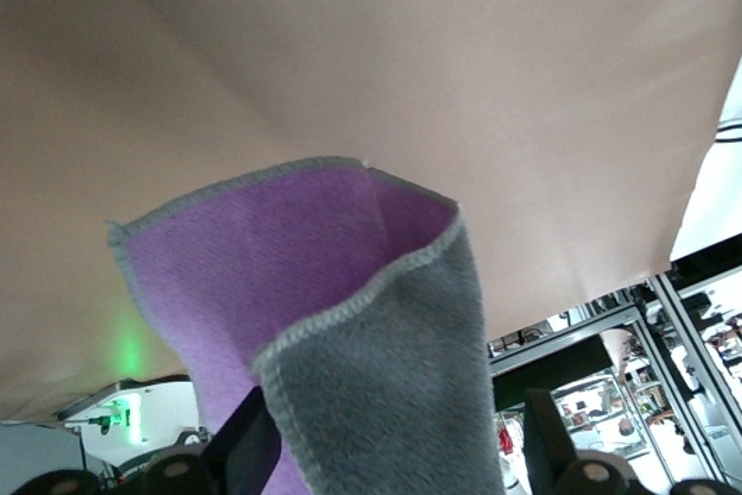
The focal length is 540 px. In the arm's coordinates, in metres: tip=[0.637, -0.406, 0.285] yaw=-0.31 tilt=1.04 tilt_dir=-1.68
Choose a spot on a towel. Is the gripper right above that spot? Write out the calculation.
Towel: pixel (327, 246)
Where the gripper would land: (371, 328)
Offset right in the image ≈ -0.006 m
Offset up in the image ≈ 0.000 m
Image right, in the arm's axes = (cos(yaw), sin(yaw)) = (cos(-0.31), sin(-0.31)) = (0.952, -0.305)
Image up, in the arm's axes = (-sin(yaw), cos(yaw)) = (0.305, 0.952)
Move = offset right × image right + offset up × image up = -0.006 × (0.952, -0.305) + 0.000 × (0.305, 0.952) = (-0.006, 0.002) m
Target = tip + move = (0.637, -0.406) + (-0.006, 0.002) = (0.631, -0.404) m
Distance to move = √((-0.006)² + 0.002²) = 0.006 m
Lined up (within 0.02 m)? 0.006 < 0.02, so yes
